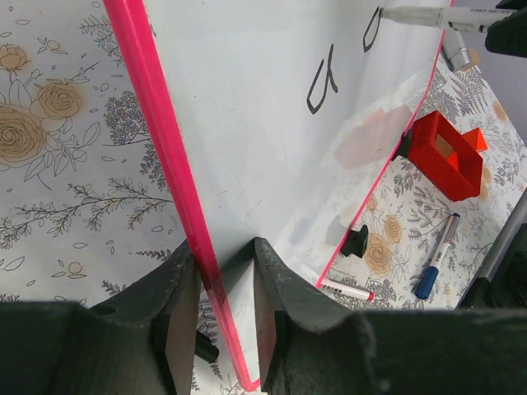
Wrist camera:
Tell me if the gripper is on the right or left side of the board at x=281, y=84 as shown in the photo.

Left.

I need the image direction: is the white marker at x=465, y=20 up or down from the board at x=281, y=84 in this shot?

Up.

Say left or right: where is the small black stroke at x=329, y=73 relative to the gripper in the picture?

Right.

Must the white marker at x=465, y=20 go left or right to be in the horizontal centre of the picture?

Left.

